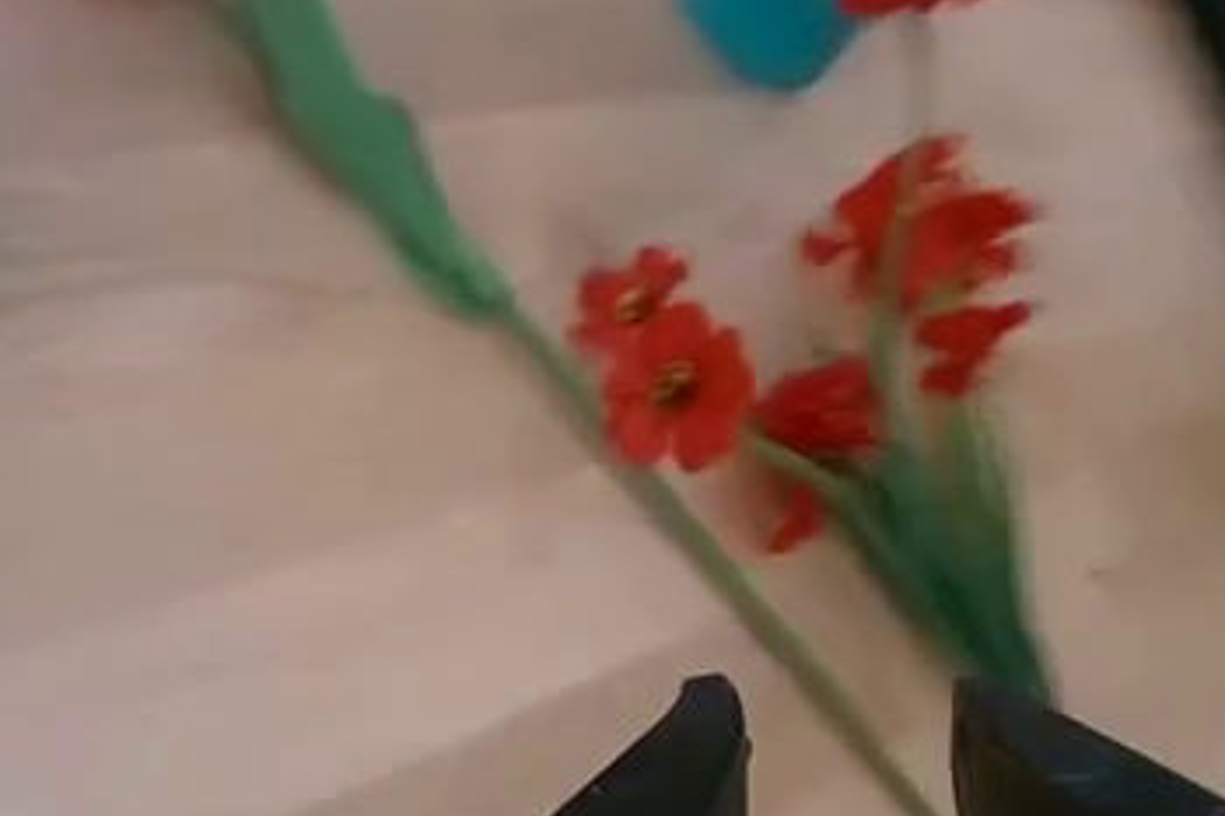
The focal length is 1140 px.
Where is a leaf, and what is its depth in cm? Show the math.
Position in the image: (351, 124)
Endpoints: (301, 150), (387, 95)
Apparent size = √((387 − 301)² + (150 − 95)²) = 102 px
True size ≈ 2.3 cm
Distance = focal length × true size ÷ apparent size = 1140 × 2.3 ÷ 102 = 25.7 cm
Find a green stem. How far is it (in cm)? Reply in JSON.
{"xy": [652, 495], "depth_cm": 27.9}
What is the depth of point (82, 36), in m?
0.24
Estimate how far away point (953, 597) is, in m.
0.30
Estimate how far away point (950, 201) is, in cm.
29.5
